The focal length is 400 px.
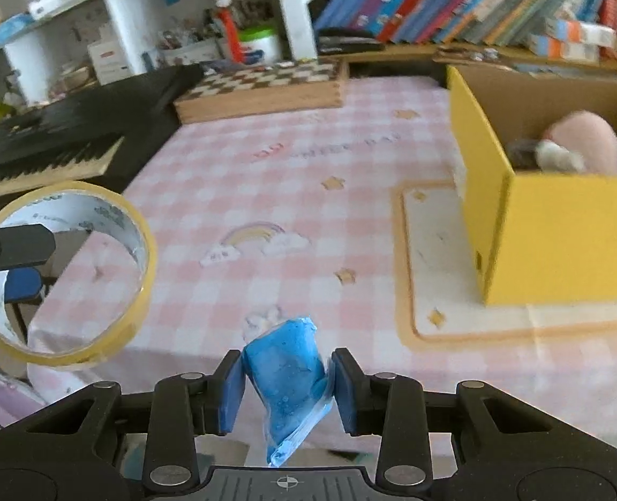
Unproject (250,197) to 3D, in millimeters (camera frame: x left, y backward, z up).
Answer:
(64, -444, 60)

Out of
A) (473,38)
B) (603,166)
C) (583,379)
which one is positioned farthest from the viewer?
(473,38)

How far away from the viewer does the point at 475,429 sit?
67mm

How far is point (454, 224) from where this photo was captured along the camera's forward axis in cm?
35.9

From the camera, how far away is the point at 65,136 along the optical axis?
69.9cm

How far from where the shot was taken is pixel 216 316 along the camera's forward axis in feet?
1.055

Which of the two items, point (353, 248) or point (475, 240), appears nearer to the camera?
point (475, 240)

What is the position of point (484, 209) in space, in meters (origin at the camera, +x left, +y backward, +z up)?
(-0.129, -0.272, 0.030)

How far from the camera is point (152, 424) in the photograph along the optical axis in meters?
0.067

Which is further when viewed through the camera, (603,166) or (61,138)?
(61,138)

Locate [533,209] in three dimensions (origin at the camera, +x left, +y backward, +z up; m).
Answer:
(-0.137, -0.216, 0.026)

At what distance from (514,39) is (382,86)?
1.083ft

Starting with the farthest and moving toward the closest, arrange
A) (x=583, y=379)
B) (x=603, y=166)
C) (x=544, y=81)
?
(x=544, y=81)
(x=603, y=166)
(x=583, y=379)

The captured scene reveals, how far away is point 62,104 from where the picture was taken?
2.657 feet

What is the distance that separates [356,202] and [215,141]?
0.931ft

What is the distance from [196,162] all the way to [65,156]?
0.337m

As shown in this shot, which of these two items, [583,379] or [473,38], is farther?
[473,38]

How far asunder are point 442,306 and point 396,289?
4.0 centimetres

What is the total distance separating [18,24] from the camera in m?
0.749

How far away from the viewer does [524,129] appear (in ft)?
1.258

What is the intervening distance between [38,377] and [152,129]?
0.425 m

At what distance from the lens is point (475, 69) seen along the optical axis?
351mm

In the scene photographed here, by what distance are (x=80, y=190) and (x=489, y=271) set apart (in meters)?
0.256
